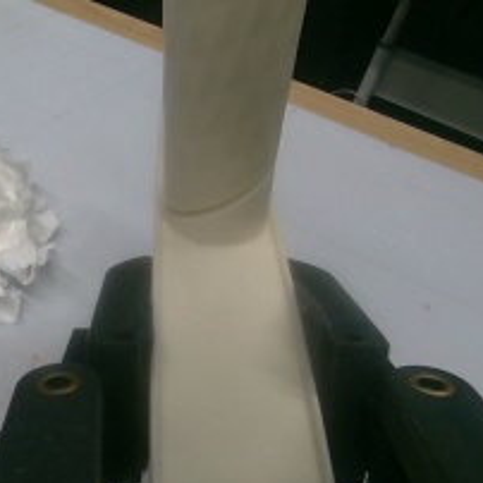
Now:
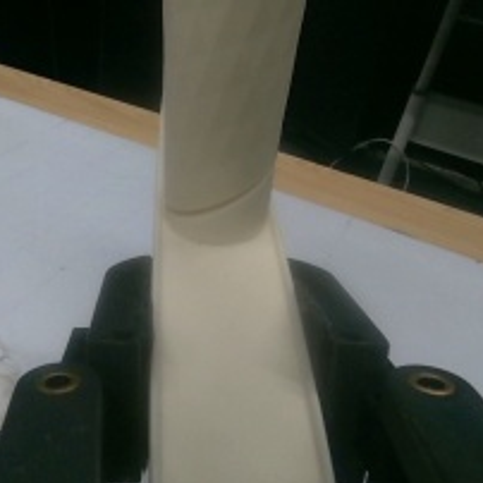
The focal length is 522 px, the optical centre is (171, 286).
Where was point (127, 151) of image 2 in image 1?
[112, 41]
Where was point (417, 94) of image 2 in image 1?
[382, 47]
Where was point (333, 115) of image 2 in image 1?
[304, 64]
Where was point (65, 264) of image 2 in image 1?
[61, 114]
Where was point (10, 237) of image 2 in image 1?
[14, 92]
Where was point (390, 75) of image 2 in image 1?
[360, 27]
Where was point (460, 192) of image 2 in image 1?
hidden
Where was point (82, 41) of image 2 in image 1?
out of view
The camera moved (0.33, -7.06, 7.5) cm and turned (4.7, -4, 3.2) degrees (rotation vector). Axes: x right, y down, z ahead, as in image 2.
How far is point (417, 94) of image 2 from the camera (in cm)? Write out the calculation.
In image 1: (382, 47)
Lens distortion: small
Without the rotation = (382, 47) rotated by (-4.7, 4, -3.2) degrees = (405, 79)
Parallax in y = 79 - 94 = -15 px
Pixels from centre = 79 - 286 = -207 px
Depth = (focal length * move down - pixels from centre * move ahead) / parallax = (522 * (-7.06) - (-207) * 7.5) / (-15) = (-3685.32 - (-1552.5)) / (-15) = -2132.82 / (-15) = 142.2 cm
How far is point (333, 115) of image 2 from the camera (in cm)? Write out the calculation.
In image 1: (304, 64)
Lens distortion: small
Without the rotation = (304, 64) rotated by (-4.7, 4, -3.2) degrees = (327, 101)
Parallax in y = 101 - 115 = -14 px
Pixels from centre = 101 - 286 = -185 px
Depth = (focal length * move down - pixels from centre * move ahead) / parallax = (522 * (-7.06) - (-185) * 7.5) / (-14) = (-3685.32 - (-1387.5)) / (-14) = -2297.82 / (-14) = 164.1 cm
